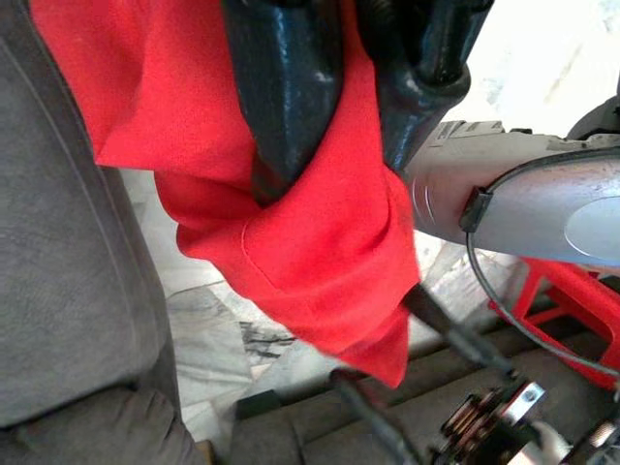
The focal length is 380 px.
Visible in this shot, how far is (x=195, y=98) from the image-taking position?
79 mm

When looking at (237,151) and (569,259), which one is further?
(569,259)

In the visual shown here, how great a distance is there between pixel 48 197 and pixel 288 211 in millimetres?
345

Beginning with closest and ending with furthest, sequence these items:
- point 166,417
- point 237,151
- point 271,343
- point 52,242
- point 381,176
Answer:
point 381,176 < point 237,151 < point 52,242 < point 166,417 < point 271,343

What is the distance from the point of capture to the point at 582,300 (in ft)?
3.56

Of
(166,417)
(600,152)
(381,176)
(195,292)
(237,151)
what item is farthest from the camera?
(195,292)

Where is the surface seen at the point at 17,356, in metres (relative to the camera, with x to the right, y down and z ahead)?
(-0.282, 0.118, 0.365)

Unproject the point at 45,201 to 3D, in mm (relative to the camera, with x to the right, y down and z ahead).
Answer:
(-231, -27, 328)

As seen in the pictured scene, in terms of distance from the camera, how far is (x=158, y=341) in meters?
0.50

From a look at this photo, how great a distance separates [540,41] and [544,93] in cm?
15.4

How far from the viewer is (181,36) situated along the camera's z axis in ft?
0.25

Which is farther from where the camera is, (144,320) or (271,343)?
(271,343)

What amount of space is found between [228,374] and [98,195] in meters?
0.87

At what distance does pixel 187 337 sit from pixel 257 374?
0.918 ft

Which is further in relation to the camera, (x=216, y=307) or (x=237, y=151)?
(x=216, y=307)

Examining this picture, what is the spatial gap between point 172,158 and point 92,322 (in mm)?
385

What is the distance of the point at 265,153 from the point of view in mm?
65

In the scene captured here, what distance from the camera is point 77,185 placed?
351 mm

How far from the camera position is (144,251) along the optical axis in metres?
0.49

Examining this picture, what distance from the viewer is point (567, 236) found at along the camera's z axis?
9.31 inches

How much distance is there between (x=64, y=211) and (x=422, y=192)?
316mm

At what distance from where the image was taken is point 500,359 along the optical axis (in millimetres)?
235

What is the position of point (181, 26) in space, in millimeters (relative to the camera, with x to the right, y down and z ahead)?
(-26, -41, 76)
